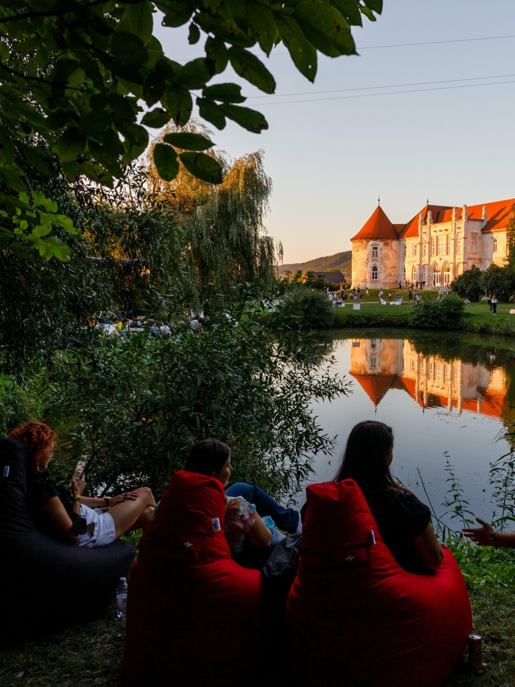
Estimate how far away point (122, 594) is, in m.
3.115
